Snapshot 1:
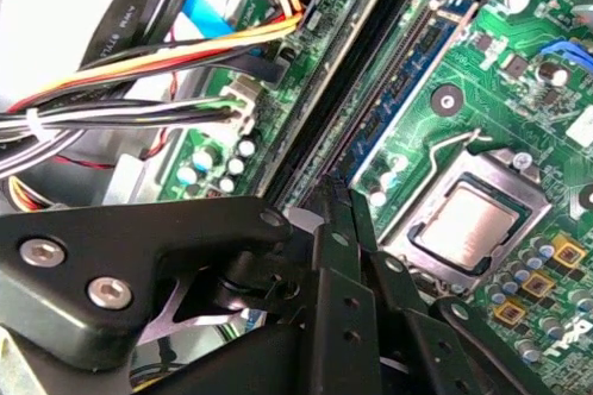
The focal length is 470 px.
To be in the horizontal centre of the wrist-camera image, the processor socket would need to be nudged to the left.
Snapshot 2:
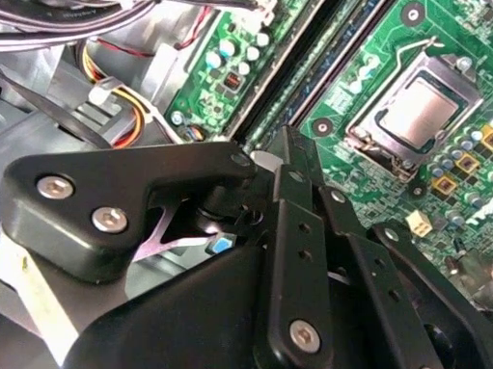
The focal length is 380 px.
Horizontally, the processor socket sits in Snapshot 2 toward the right.
